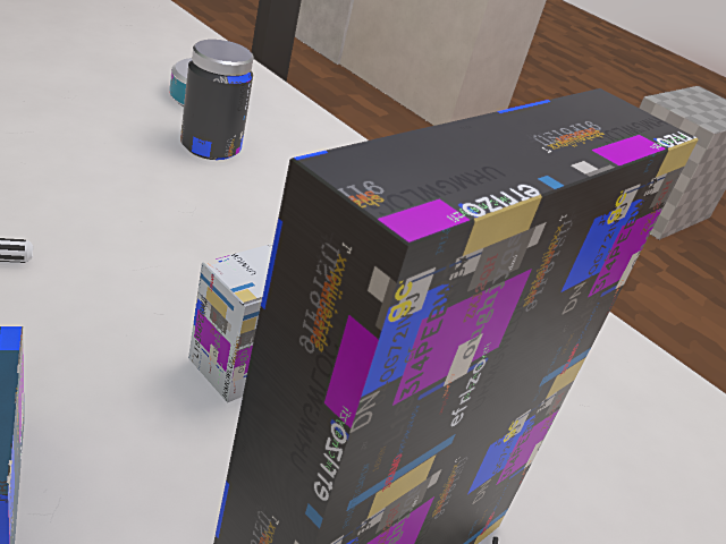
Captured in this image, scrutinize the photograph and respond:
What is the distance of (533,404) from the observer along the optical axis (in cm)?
41.7

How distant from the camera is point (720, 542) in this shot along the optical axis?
555 mm

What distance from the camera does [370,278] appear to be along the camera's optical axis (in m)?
0.25

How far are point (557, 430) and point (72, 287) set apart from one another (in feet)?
1.27

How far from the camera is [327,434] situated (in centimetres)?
28.6

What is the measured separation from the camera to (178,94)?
902 millimetres

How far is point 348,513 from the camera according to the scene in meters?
0.32

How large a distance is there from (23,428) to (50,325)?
10.5 cm

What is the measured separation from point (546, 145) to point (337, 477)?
5.93 inches

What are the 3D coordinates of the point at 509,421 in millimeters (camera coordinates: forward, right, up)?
(404, 74, -75)

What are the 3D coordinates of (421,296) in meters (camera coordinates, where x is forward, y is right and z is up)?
(0.256, 0.019, -0.008)

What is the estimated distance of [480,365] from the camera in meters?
0.33

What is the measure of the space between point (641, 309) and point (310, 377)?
234.1 cm

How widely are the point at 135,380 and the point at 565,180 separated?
0.36 meters

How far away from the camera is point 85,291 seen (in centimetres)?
61.5

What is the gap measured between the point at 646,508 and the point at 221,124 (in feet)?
1.70

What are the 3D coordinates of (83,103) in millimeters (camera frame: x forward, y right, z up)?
(862, -301, 181)

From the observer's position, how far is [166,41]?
3.461ft
